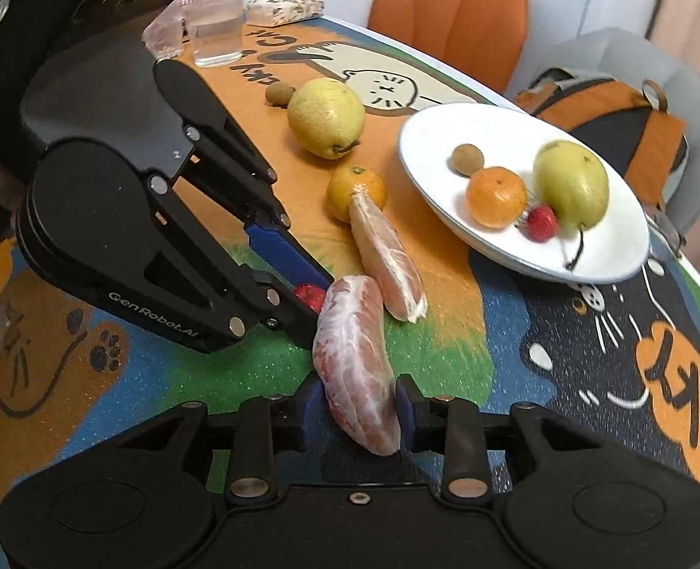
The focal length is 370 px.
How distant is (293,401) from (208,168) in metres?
0.11

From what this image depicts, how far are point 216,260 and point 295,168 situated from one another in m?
0.18

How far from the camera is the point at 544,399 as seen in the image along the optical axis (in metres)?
0.18

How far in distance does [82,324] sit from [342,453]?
176 mm

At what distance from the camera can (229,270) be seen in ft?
0.42

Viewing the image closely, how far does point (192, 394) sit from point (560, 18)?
1.15 metres

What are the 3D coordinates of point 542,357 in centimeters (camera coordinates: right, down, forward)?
(11.2, 4.2, 19.4)

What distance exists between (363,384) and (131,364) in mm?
135

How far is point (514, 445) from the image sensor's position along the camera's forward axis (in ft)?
0.25

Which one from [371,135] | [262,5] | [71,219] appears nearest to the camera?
[71,219]

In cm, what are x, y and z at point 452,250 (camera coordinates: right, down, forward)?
(6.8, -2.3, 24.1)

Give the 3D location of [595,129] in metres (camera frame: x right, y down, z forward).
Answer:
(0.414, -0.266, 0.490)

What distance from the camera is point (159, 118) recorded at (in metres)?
0.12

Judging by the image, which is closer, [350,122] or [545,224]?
[545,224]

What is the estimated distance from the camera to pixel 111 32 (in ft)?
0.28

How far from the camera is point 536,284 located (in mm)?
227

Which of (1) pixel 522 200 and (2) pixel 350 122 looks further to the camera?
(2) pixel 350 122

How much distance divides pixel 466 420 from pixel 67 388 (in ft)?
0.68

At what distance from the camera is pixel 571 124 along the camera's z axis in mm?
514

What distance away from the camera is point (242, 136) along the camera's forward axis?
17.3 centimetres

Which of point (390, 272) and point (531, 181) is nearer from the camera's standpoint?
point (390, 272)

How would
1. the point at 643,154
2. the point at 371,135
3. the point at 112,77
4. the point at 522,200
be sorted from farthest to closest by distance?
the point at 643,154 > the point at 371,135 > the point at 522,200 > the point at 112,77

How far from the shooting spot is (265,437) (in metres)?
0.07
